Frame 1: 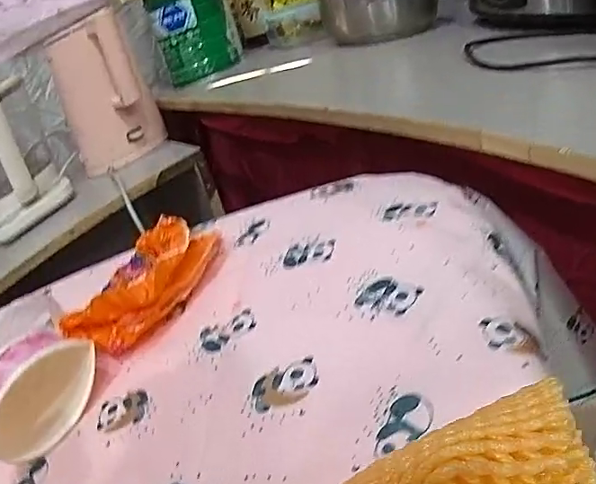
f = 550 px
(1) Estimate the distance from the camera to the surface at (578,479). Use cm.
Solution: 11.2
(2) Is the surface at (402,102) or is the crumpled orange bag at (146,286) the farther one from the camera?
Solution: surface at (402,102)
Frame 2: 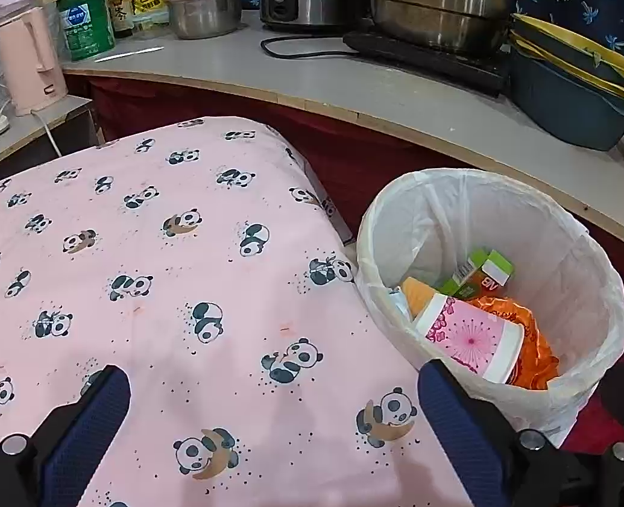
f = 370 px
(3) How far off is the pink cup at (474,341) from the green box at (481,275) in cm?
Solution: 16.3
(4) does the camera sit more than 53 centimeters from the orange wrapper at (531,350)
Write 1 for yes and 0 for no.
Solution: 0
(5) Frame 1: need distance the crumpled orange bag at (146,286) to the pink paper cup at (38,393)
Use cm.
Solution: 9.4
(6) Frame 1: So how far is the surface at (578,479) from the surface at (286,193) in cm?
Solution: 75.1
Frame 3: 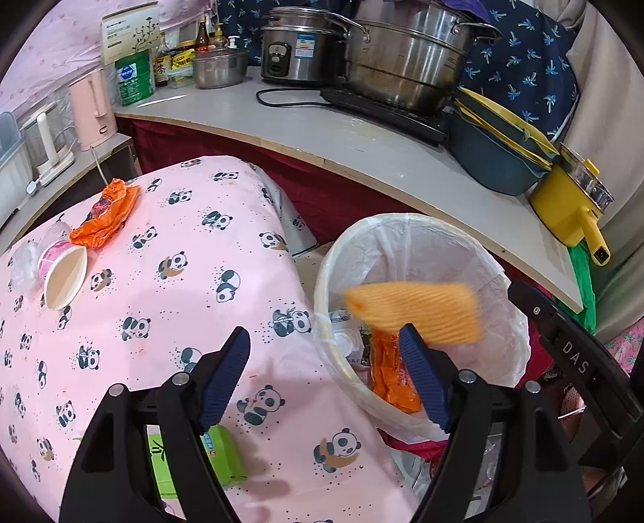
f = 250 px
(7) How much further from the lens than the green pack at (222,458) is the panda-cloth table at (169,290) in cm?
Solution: 9.6
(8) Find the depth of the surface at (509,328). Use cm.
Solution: 22.0
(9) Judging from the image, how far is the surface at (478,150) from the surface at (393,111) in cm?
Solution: 18.2
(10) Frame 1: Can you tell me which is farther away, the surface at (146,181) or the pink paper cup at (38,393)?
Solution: surface at (146,181)
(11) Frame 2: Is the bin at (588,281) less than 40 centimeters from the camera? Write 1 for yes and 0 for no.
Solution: 1
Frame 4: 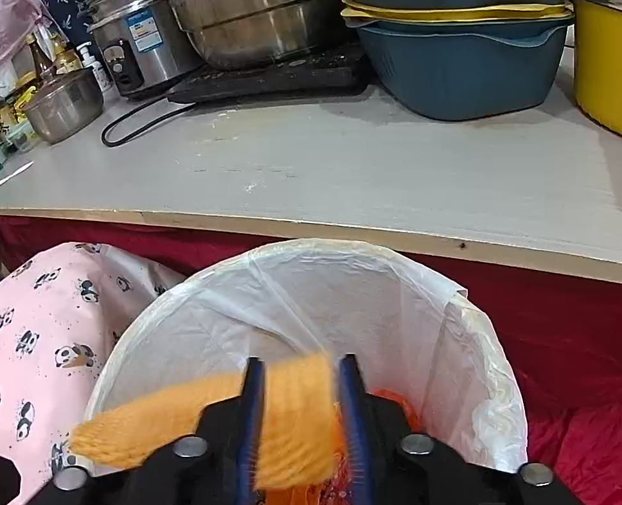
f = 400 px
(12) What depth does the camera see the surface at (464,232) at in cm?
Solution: 23.3
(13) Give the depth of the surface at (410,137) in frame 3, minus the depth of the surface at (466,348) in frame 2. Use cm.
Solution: 18.5
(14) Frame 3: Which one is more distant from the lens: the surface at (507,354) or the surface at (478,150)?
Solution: surface at (478,150)
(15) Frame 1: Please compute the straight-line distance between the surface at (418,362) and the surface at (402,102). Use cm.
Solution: 31.1
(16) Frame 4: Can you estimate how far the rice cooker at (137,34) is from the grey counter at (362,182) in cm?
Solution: 56.2
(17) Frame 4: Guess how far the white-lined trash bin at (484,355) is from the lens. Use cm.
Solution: 18.0
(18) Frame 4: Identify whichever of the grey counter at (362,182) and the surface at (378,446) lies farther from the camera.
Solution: grey counter at (362,182)
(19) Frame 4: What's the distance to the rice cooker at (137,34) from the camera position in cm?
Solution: 58.4
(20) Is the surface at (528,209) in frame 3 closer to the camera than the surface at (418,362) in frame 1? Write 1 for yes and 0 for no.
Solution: 0
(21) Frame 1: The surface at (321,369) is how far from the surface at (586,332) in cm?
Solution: 32.3
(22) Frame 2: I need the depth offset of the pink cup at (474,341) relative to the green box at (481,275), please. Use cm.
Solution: -14.0
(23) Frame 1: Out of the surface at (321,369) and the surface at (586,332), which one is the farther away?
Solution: surface at (586,332)
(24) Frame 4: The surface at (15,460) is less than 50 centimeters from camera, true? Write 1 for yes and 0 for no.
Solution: 1
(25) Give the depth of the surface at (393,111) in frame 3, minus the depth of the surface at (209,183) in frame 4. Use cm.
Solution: 5.6
